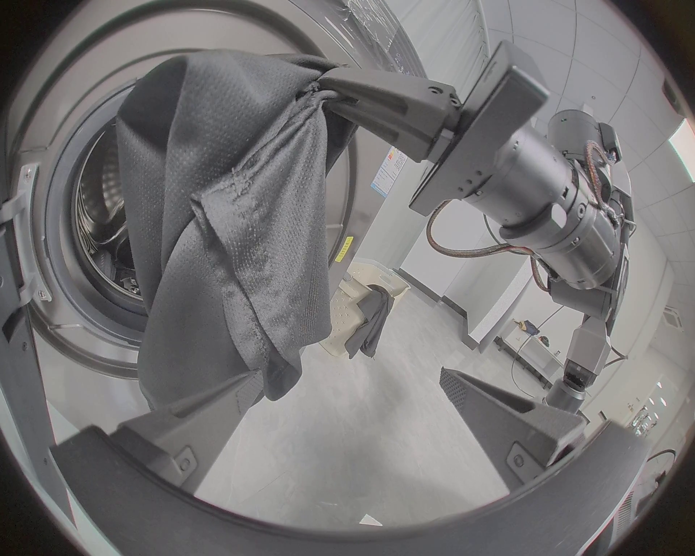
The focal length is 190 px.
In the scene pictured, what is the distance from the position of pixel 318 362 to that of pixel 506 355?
8.417 ft

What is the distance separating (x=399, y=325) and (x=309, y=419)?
3.091ft

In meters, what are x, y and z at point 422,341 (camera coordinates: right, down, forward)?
(0.505, 0.433, 1.195)

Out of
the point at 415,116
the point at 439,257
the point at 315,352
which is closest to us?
the point at 415,116

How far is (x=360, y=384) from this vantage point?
0.64m

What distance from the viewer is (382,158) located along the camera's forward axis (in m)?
0.27

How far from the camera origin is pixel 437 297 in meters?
2.37

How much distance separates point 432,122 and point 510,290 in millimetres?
1898

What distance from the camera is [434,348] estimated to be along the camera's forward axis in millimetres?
1190

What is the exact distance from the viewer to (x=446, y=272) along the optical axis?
2.28 metres

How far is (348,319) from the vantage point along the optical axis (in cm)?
60.9

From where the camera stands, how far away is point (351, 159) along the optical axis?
0.765 feet

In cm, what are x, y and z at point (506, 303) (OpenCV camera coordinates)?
(141.8, 23.0, 136.9)

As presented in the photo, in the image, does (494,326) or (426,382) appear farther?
(494,326)

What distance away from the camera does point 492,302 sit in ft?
4.92

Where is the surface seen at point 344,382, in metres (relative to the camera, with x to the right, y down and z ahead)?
(-0.012, 0.370, 0.615)

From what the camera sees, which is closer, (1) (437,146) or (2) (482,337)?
(1) (437,146)

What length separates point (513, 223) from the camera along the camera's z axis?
3.15 inches

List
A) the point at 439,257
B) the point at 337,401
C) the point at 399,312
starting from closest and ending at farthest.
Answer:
the point at 337,401 < the point at 399,312 < the point at 439,257

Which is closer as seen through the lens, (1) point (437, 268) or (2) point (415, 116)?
(2) point (415, 116)

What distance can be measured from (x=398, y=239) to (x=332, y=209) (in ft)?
6.11

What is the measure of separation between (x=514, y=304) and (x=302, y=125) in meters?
2.03

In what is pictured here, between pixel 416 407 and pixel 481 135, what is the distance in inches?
33.23
